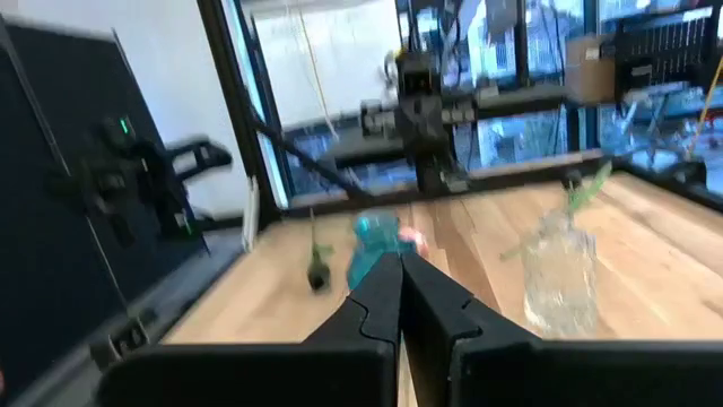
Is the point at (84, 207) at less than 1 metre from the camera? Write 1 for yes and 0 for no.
1
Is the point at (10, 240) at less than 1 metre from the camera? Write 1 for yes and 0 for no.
0
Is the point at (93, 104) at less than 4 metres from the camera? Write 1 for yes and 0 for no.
1
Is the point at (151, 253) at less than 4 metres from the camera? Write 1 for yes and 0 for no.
1
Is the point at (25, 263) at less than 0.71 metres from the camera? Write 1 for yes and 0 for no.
0
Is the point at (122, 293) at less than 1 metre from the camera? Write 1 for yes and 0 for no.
0
